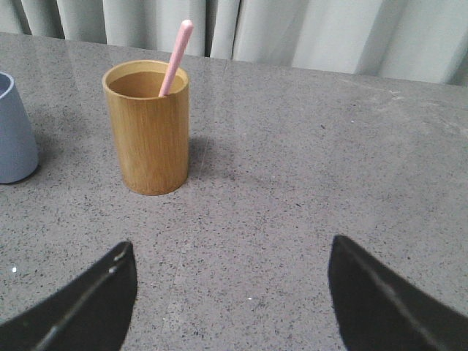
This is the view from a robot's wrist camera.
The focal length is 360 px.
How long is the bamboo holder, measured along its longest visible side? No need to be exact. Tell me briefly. The span of the bamboo holder along its longest direction is 15cm.
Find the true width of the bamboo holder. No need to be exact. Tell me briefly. The width of the bamboo holder is 8cm.
